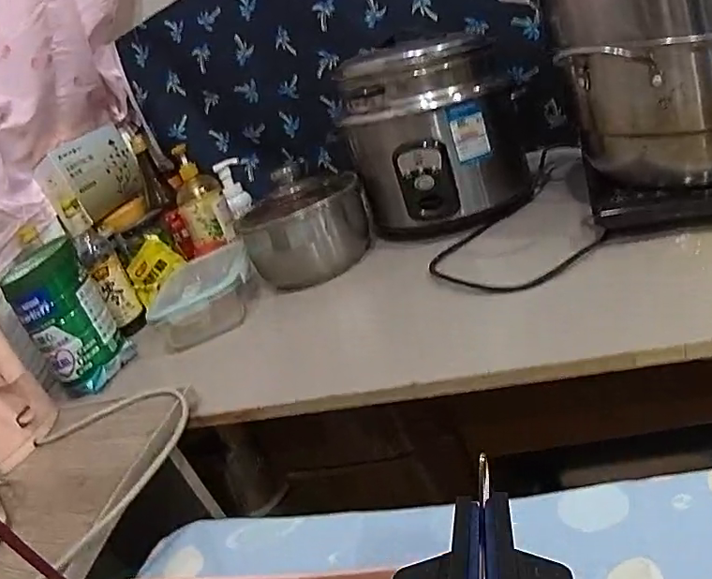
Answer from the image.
- How far away does the spot at pixel 618,121 sit from the point where this was shot? Answer in centimetres. No need to be exact.
- The range from the camera to the spot at pixel 618,121 is 57 cm.
- I want to know how far the spot at pixel 701,566 is from the spot at pixel 93,30. Answer in centimetres. No need to be exact.
- The estimated distance from the spot at pixel 93,30 to the spot at pixel 701,566 is 123 cm.
- From where this photo was taken, how far away is the spot at pixel 329,403? Answer in centimetres. No need to be exact.
- The spot at pixel 329,403 has a depth from the camera of 54 cm.
- Camera-to-spot at pixel 348,182 range? Answer in centimetres. No need to be exact.
- The spot at pixel 348,182 sits 79 cm from the camera.
- Estimate the real-world distance between the spot at pixel 618,121 and the spot at pixel 141,19. Answer in centimetres. No need to be exact.
- Measured point to point, the spot at pixel 618,121 and the spot at pixel 141,19 are 104 cm apart.
